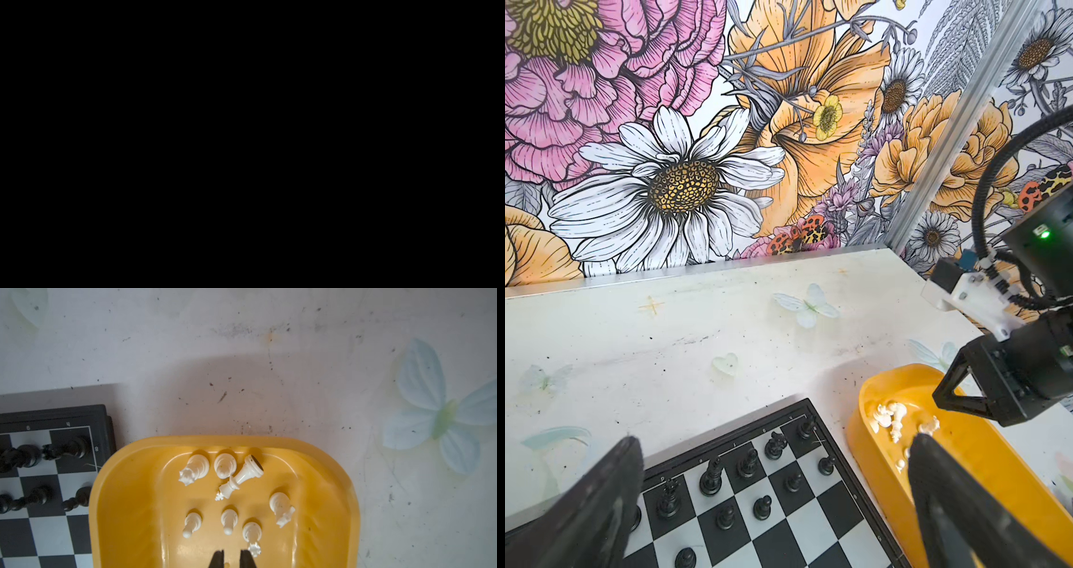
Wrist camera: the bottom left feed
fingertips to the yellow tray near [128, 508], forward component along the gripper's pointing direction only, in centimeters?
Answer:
About 5.2 cm, forward only.
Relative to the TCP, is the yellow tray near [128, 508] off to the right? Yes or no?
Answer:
no
